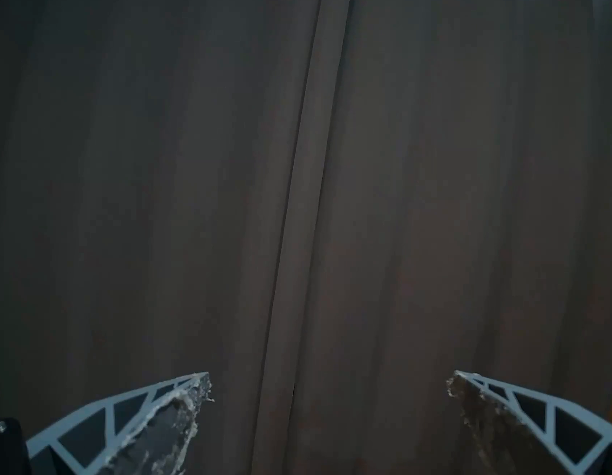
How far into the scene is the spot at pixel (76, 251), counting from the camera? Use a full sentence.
In this image, the depth of the spot at pixel (76, 251) is roughly 77.8 cm.
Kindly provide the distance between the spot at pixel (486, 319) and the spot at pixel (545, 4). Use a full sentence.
Measured in 3D, the distance from the spot at pixel (486, 319) to the spot at pixel (545, 4) is 83.4 cm.
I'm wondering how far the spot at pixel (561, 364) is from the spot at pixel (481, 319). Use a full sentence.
distance from the spot at pixel (481, 319) to the spot at pixel (561, 364) is roughly 27.4 cm
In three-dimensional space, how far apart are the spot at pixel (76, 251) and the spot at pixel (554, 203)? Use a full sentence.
Between the spot at pixel (76, 251) and the spot at pixel (554, 203), the distance is 112.3 cm.
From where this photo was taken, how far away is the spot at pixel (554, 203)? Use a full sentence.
In this image, the depth of the spot at pixel (554, 203) is roughly 77.9 cm.
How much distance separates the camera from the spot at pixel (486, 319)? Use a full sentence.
From the lens, the spot at pixel (486, 319) is about 78.0 cm away.
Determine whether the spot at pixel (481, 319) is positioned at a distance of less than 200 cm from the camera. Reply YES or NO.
YES
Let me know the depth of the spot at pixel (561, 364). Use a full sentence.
By my estimate, the spot at pixel (561, 364) is 77.6 cm from the camera.
